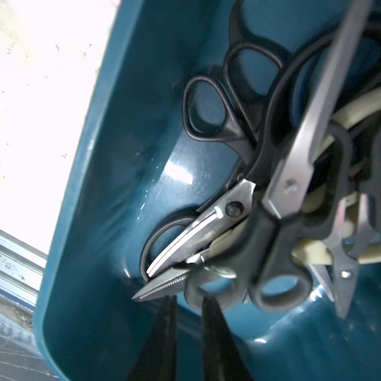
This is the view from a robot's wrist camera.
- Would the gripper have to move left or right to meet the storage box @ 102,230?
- Pretty sure it's left.
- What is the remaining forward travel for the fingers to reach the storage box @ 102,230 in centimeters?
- The storage box @ 102,230: 2.8 cm.
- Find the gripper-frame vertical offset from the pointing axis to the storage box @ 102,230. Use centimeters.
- Just 1.9 cm up.
